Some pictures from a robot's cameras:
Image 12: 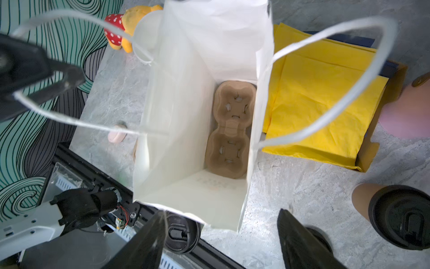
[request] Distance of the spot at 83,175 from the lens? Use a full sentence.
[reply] From the viewpoint of this photo, the spot at 83,175 is 51.6 centimetres away.
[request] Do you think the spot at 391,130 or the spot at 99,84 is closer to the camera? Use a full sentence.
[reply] In this photo, of the spot at 391,130 and the spot at 99,84, the one closer to the camera is the spot at 391,130.
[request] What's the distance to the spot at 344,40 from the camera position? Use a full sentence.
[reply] Looking through the camera, the spot at 344,40 is about 29.8 centimetres away.
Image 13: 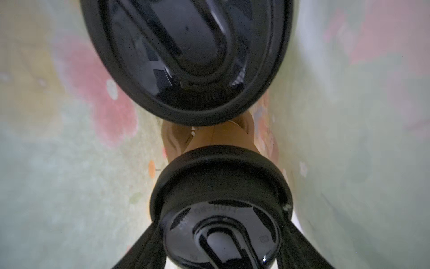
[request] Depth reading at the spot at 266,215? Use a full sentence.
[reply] Along the camera's viewing axis, the spot at 266,215 is 7.2 centimetres out.
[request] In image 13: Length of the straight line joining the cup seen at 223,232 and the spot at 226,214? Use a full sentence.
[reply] distance from the cup seen at 223,232 to the spot at 226,214 is roughly 0.9 centimetres
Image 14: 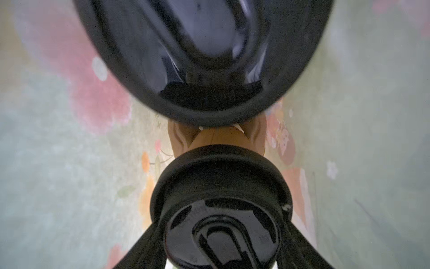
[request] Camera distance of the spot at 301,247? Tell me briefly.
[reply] The depth of the spot at 301,247 is 6.3 centimetres.
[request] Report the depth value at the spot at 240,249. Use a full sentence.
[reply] The camera sees the spot at 240,249 at a depth of 7.1 centimetres.
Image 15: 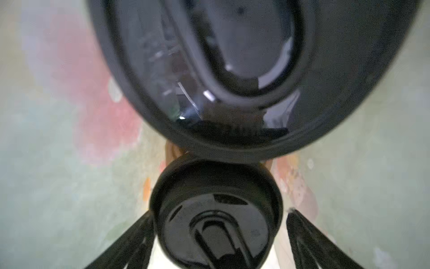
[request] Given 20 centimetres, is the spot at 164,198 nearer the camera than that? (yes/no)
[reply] Yes
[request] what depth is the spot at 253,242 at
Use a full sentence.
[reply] The camera is separated from the spot at 253,242 by 9.4 centimetres.
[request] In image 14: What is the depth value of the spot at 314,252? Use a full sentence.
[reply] The distance between the lens and the spot at 314,252 is 6.2 centimetres.
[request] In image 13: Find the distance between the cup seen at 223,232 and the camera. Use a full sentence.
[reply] Measured from the camera, the cup seen at 223,232 is 7.3 centimetres away.
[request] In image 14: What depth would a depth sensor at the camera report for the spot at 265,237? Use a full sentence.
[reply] The range from the camera to the spot at 265,237 is 7.0 centimetres.
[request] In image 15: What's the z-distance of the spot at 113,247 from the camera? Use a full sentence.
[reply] The spot at 113,247 appears at a camera distance of 7.0 centimetres.
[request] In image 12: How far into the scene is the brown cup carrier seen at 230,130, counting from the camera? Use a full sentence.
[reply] The depth of the brown cup carrier seen at 230,130 is 37.1 centimetres.
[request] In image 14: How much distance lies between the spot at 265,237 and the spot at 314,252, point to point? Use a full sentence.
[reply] distance from the spot at 265,237 to the spot at 314,252 is roughly 1.9 centimetres
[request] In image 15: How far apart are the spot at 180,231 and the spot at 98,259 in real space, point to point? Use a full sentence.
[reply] The real-world distance between the spot at 180,231 and the spot at 98,259 is approximately 4.0 centimetres.
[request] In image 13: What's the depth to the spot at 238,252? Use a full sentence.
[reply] The photo places the spot at 238,252 at a depth of 7.8 centimetres.
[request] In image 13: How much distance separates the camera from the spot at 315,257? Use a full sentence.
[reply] The range from the camera to the spot at 315,257 is 6.5 centimetres.
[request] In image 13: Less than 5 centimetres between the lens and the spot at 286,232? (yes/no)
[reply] No
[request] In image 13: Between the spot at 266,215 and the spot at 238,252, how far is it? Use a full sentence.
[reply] The estimated distance from the spot at 266,215 to the spot at 238,252 is 2.5 centimetres.
